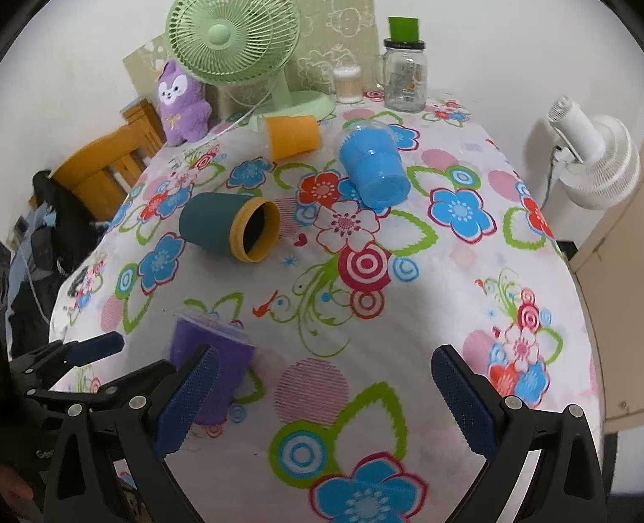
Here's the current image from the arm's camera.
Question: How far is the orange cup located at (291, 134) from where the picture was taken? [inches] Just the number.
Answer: 12.6

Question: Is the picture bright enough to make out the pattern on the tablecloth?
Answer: Yes, the scene is bright enough for the printed flowers and circles to be seen clearly.

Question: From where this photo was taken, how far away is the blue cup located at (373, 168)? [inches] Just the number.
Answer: 9.5

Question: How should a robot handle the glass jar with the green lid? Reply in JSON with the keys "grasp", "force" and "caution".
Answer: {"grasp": "around the glass body from the side", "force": "gentle but firm", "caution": "keep it upright and do not lift it by the lid, which may come off"}

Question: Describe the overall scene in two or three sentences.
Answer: A table covered with a white cloth printed with colourful flowers and circles holds several cups lying on their sides, a green fan, a glass jar and a purple plush toy. A white fan is mounted at the right, and a wooden chair with dark fabric on it stands at the left. Black robotic gripper arms reach in from both lower corners.

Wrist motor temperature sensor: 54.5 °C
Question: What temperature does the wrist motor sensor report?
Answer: The wrist motor sensor reports 54.5 °C.

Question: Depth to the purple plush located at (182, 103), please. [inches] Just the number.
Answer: 16.5

